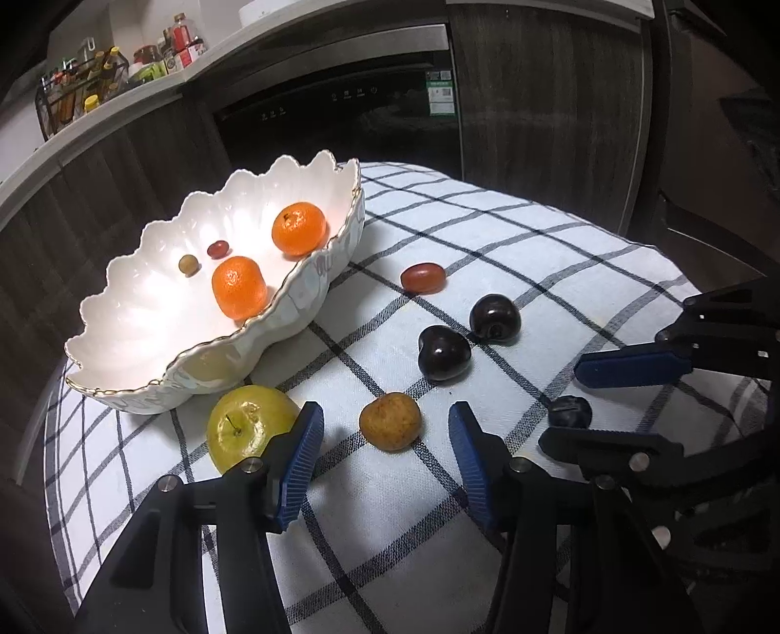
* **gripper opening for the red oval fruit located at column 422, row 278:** 2 centimeters.
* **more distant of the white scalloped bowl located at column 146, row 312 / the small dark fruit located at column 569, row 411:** The white scalloped bowl.
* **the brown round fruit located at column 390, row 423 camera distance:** 12 centimeters.
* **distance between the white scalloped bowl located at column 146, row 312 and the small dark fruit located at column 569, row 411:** 34 centimeters.
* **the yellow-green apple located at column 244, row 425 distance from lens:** 11 centimeters.
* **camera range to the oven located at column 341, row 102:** 44 centimeters.
